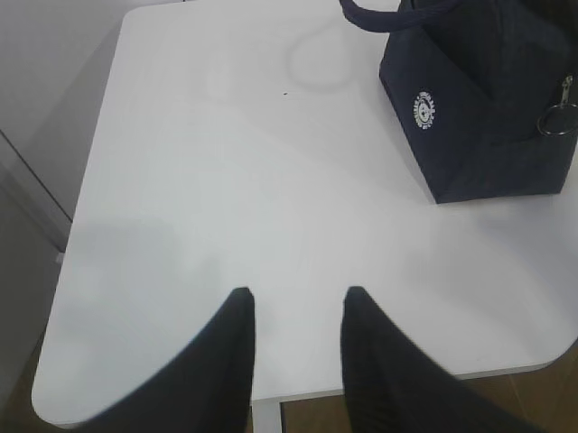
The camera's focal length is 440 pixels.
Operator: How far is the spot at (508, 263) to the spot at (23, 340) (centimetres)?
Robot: about 74.9 cm
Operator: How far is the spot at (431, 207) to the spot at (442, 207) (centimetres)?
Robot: about 0.9 cm
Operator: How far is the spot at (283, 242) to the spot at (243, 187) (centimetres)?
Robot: about 6.5 cm
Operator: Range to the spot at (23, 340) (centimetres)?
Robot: about 73.5 cm
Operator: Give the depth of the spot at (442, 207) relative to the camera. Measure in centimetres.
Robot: about 33.5 cm
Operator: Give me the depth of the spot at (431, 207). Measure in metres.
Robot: about 0.336 m
